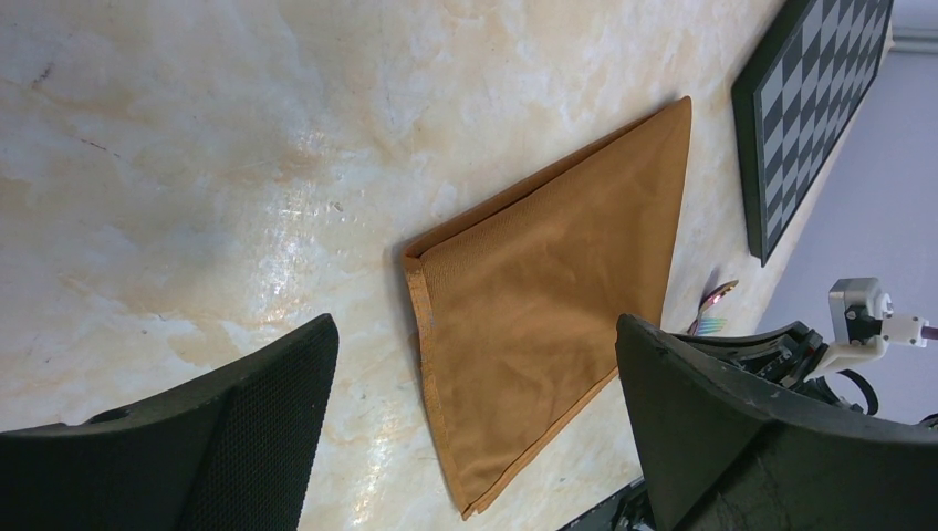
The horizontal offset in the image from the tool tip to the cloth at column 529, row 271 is 3.0 centimetres right.
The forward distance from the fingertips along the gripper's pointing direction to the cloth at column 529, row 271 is 9.5 centimetres.
